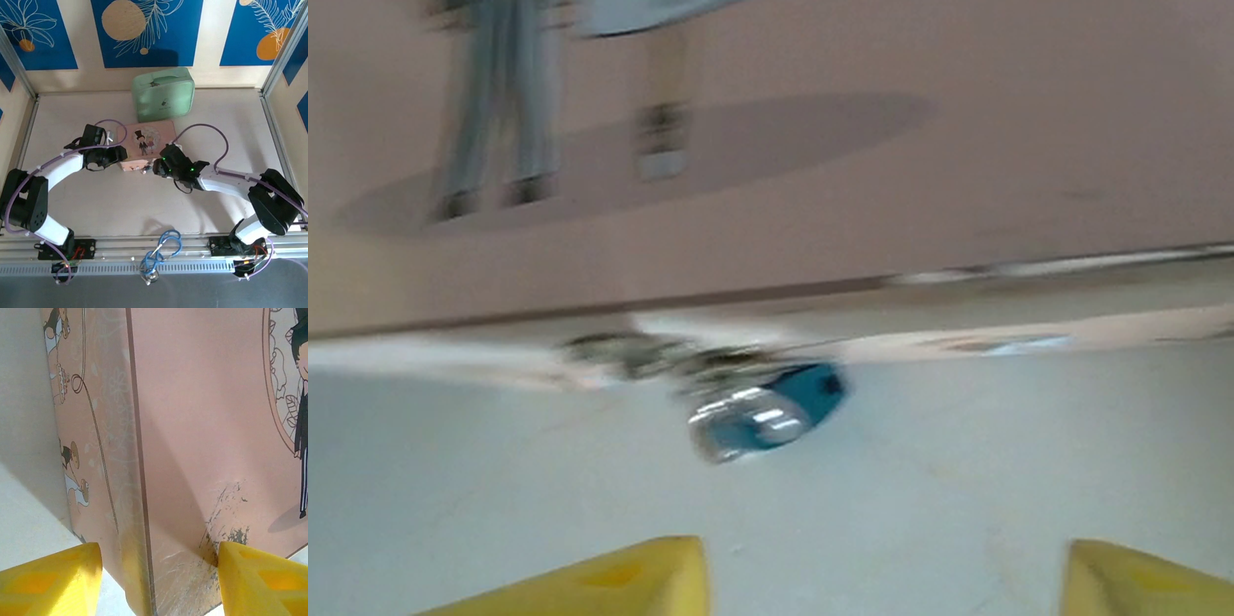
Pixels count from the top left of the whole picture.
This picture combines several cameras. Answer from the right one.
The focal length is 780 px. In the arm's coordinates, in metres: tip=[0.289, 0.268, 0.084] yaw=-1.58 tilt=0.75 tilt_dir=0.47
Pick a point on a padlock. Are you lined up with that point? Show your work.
Padlock: pixel (770, 410)
Spot straight below the gripper: (1020, 526)
Gap right in the picture ≈ -0.049 m
Gap up in the picture ≈ 0.024 m
Picture right, in the arm's axes = (cos(yaw), sin(yaw)) = (cos(-1.58), sin(-1.58)) = (-0.009, -1.000)
Picture up, in the arm's axes = (-sin(yaw), cos(yaw)) = (1.000, -0.009)
Move = gap right × picture right + gap up × picture up = -0.049 × (-0.009, -1.000) + 0.024 × (1.000, -0.009) = (0.024, 0.049) m
Goal = tip + move = (0.289, 0.268) + (0.024, 0.049) = (0.313, 0.317) m
Length of the move = √(0.024² + 0.049²) = 0.055 m
Lined up (within 0.02 m)? 0.055 ≥ 0.02, so no
